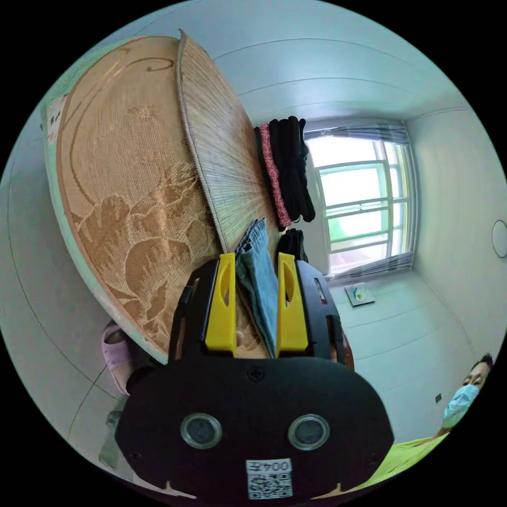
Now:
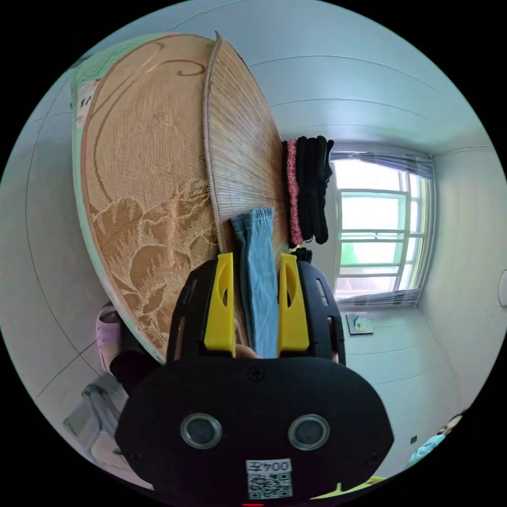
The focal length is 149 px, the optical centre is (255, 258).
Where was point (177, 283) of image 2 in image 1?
[178, 276]
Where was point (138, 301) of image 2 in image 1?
[140, 307]
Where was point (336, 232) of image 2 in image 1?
[320, 209]
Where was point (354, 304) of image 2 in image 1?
[350, 277]
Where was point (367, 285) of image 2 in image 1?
[360, 257]
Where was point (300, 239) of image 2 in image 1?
[288, 220]
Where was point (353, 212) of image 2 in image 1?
[333, 187]
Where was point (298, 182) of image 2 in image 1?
[276, 165]
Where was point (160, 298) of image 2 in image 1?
[163, 297]
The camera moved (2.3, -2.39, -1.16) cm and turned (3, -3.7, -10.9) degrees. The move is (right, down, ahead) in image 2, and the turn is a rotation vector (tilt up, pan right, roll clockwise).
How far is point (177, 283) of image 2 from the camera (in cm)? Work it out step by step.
In image 1: (178, 276)
Lens distortion: too large to triangulate
Depth by eye ~ 22.9 cm
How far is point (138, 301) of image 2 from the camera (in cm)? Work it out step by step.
In image 1: (140, 307)
Lens distortion: too large to triangulate
Depth by eye ~ 22.9 cm
